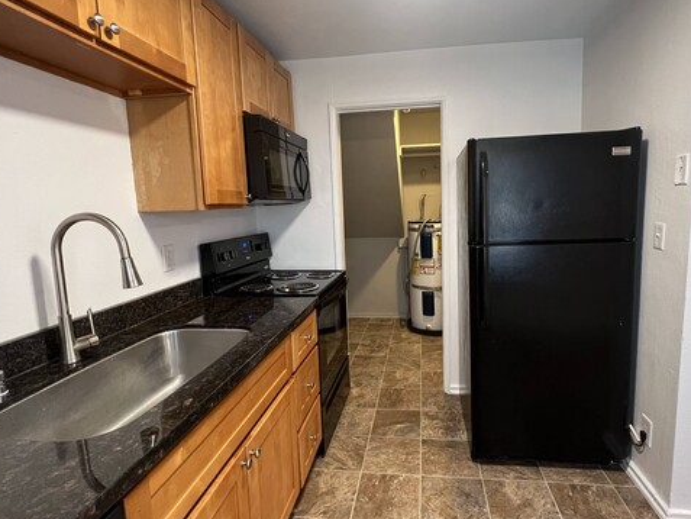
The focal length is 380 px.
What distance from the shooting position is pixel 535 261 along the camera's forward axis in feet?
5.48

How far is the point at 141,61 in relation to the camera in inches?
49.9

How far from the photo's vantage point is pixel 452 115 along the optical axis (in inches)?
94.0

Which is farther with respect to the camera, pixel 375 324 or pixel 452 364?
pixel 375 324

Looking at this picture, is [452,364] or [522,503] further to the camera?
[452,364]

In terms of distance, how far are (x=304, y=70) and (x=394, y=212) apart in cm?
184

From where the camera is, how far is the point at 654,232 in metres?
1.52

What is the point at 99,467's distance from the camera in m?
0.73

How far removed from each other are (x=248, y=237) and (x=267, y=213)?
1.07 ft

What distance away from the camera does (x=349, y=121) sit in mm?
3401

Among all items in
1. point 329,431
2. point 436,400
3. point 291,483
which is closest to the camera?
point 291,483

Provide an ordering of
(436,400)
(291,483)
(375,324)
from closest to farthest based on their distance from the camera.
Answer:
(291,483) → (436,400) → (375,324)

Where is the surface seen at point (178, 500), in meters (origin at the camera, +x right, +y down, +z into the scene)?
(-0.36, 0.53, 0.88)

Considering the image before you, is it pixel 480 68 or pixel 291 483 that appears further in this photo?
pixel 480 68

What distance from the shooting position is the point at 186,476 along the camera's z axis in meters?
0.91

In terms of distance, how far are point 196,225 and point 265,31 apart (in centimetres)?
115

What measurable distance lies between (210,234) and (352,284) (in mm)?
2490

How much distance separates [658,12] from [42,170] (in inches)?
94.3

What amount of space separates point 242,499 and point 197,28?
5.57 feet

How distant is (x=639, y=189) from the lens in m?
1.61

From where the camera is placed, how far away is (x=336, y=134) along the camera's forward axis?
2585mm

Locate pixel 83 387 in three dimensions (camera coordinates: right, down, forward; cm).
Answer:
(-76, 38, 120)

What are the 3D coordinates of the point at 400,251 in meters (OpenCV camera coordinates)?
(0.66, -0.10, 4.29)
